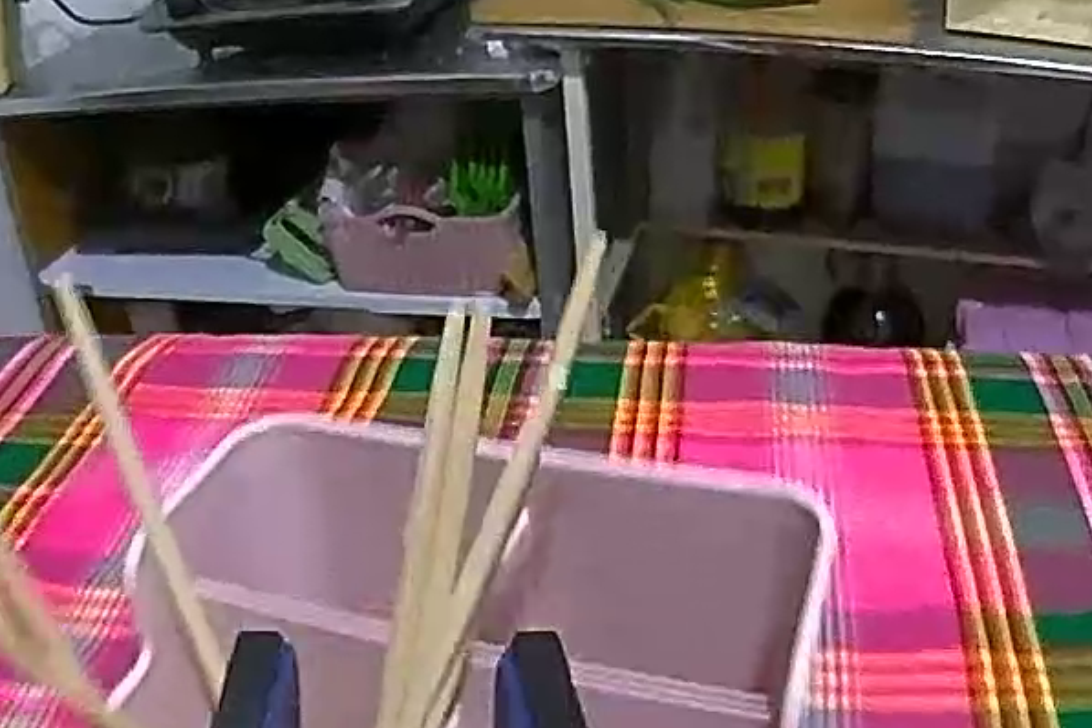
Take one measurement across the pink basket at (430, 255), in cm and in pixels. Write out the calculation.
True size ~ 21.7 cm
Edges: (330, 251), (520, 251)
Size in pixels = 520 - 330 = 190 px
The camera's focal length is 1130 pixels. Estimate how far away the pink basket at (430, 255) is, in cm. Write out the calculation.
Depth = focal length * true size / size in pixels = 1130 * 21.7 / 190 = 129.1 cm
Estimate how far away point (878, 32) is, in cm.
94.3
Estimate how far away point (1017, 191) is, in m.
1.251
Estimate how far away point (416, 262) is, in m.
1.238
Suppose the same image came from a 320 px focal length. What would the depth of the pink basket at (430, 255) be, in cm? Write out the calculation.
Depth = focal length * true size / size in pixels = 320 * 21.7 / 190 = 36.5 cm
